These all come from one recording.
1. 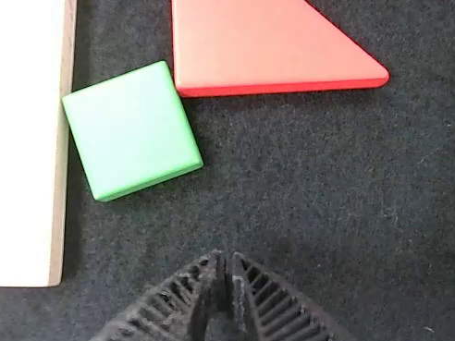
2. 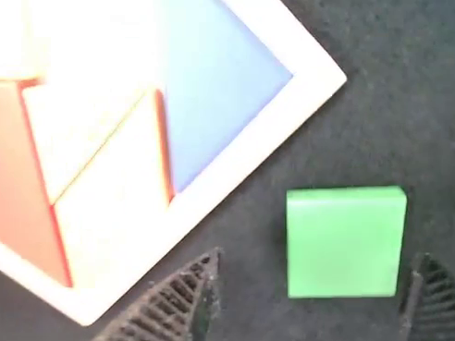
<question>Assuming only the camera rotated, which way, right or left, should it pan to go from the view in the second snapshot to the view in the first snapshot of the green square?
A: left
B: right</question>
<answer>B</answer>
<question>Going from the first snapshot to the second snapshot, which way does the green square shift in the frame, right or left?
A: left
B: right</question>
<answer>B</answer>
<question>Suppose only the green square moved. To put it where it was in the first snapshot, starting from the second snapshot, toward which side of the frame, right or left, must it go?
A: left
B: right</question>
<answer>A</answer>
